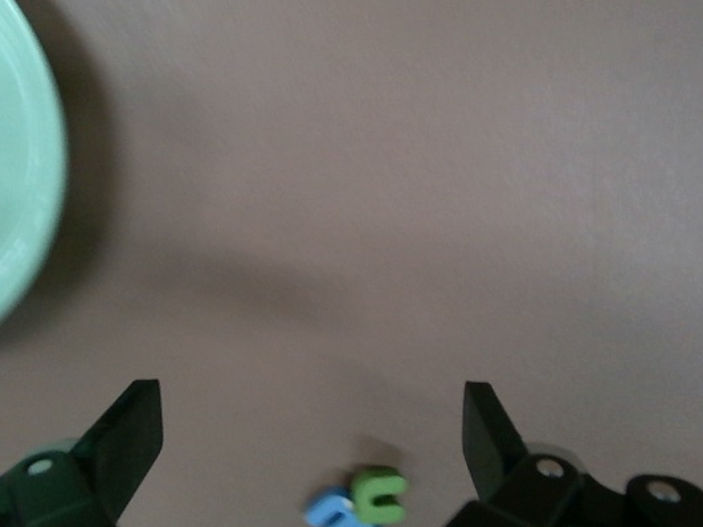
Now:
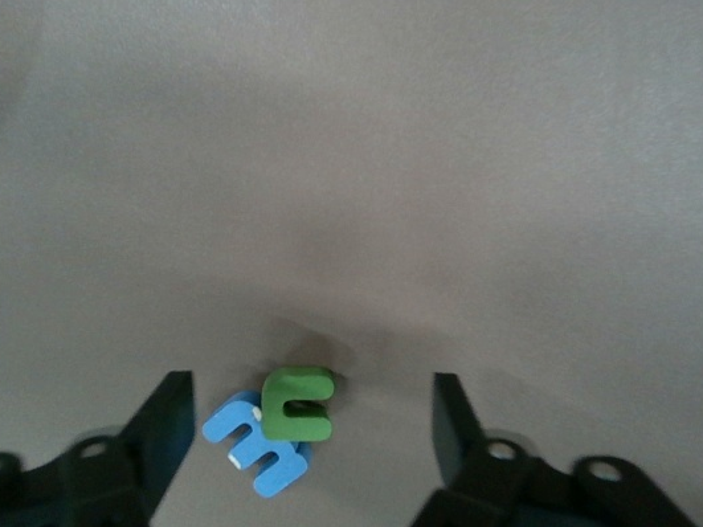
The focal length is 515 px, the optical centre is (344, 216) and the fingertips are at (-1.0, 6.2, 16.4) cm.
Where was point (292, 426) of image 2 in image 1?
[376, 513]
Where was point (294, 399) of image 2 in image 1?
[378, 493]
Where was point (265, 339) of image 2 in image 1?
[351, 449]
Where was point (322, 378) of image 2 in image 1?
[396, 477]
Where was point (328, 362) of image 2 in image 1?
[398, 463]
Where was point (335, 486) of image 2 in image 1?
out of view
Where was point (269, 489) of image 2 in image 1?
out of view
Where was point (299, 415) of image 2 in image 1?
[382, 505]
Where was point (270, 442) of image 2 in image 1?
[358, 525]
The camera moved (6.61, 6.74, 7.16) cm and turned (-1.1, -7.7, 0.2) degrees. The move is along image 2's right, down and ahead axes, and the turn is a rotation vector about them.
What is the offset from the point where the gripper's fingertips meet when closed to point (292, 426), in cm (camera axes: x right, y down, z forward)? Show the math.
In image 1: (376, 513)
Lens distortion: small
Without the rotation = (376, 513) rotated by (1.1, 7.7, -0.2) degrees = (447, 505)
Parallax in x = 447 - 292 = 155 px
Pixels from centre = 447 - 344 = 103 px
Depth = (focal length * move right - pixels from centre * move ahead) / parallax = (515 * 6.61 - 103 * 7.16) / 155 = (3404.15 - 737.48) / 155 = 2666.67 / 155 = 17.2 cm
Right of the camera = (x - centre x) * depth / focal length = (292 - 344) * 17.2 / 515 = -1.7 cm
Down from the camera = (y - centre y) * depth / focal length = (426 - 216) * 17.2 / 515 = 7.0 cm
From the fingertips = (right, down, depth) - fingertips = (-1.7, 7.0, 17.2) - (-1.0, 6.2, 16.4) = (-0.7, 0.8, 0.8) cm
Between the fingers? maybe
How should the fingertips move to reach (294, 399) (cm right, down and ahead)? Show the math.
In image 1: (378, 493)
Lens distortion: small
Without the rotation = (378, 493) rotated by (1.1, 7.7, -0.2) degrees = (449, 485)
Parallax in x = 449 - 294 = 155 px
Pixels from centre = 449 - 344 = 105 px
Depth = (focal length * move right - pixels from centre * move ahead) / parallax = (515 * 6.61 - 105 * 7.16) / 155 = (3404.15 - 751.8) / 155 = 2652.35 / 155 = 17.1 cm
Right of the camera = (x - centre x) * depth / focal length = (294 - 344) * 17.1 / 515 = -1.7 cm
Down from the camera = (y - centre y) * depth / focal length = (399 - 216) * 17.1 / 515 = 6.1 cm
From the fingertips = (right, down, depth) - fingertips = (-1.7, 6.1, 17.1) - (-1.0, 6.2, 16.4) = (-0.7, -0.1, 0.7) cm
Between the fingers? maybe
